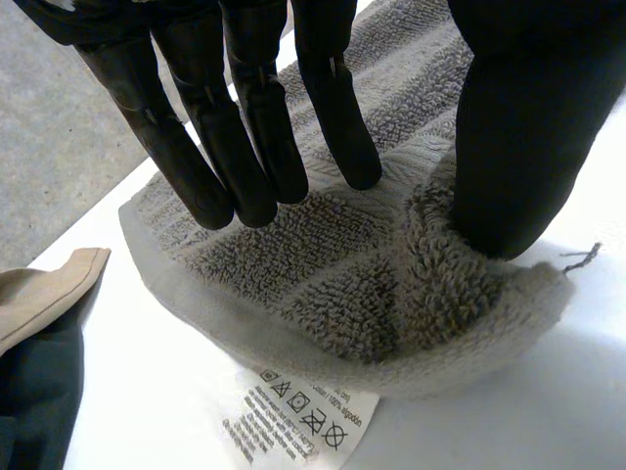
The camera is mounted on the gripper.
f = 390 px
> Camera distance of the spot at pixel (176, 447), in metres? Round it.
0.13 metres.
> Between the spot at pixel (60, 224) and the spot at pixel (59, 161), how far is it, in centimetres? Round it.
8 centimetres.
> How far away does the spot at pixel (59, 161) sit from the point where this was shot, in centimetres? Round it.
49 centimetres.
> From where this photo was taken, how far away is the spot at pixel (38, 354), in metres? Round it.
0.19 metres.
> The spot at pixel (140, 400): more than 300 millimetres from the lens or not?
No.
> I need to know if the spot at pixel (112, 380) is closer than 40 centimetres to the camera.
Yes.
